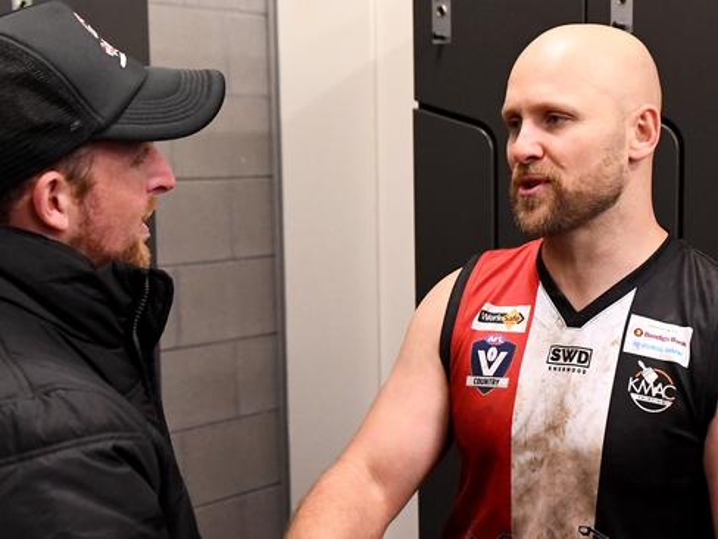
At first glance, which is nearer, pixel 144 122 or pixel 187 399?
pixel 144 122

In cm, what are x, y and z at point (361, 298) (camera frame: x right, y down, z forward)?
(1, 8, 296)

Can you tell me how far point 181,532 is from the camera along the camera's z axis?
1.15m

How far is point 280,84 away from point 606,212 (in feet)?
4.82

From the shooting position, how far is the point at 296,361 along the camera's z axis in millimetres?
3005

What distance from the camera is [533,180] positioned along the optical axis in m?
1.62

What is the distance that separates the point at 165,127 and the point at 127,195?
0.31 ft

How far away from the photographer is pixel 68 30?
115 cm

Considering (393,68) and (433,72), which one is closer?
(433,72)

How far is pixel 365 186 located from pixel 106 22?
123 cm

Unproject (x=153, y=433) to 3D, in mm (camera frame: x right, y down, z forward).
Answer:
(-216, 172, 1076)

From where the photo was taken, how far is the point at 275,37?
9.43 feet

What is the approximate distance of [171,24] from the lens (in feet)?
8.75

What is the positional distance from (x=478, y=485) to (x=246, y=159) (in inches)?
57.2

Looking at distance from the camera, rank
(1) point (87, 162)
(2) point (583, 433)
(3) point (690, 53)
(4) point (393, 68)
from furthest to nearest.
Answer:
(4) point (393, 68) → (3) point (690, 53) → (2) point (583, 433) → (1) point (87, 162)

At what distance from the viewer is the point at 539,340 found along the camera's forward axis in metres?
1.64

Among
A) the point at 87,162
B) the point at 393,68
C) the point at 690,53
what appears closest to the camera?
the point at 87,162

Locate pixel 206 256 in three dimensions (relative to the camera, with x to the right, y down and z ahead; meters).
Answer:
(-0.42, -0.03, 2.81)

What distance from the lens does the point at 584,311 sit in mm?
1619

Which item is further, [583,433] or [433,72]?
[433,72]

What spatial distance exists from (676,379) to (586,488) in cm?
21

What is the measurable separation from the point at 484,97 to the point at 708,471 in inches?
37.5

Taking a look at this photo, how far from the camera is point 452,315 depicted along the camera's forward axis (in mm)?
1716
